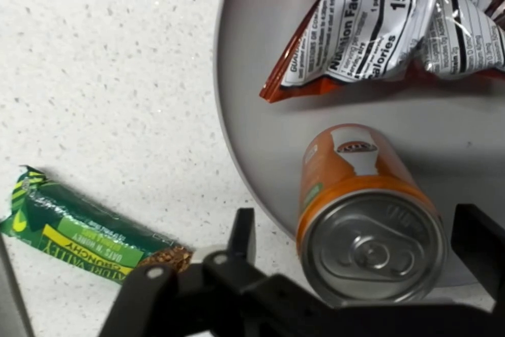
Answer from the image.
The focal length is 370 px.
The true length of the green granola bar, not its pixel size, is 9.5 centimeters.
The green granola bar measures 4.2 centimeters across.
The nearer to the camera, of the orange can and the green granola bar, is the orange can.
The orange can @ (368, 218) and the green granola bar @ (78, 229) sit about 18.6 centimeters from each other.
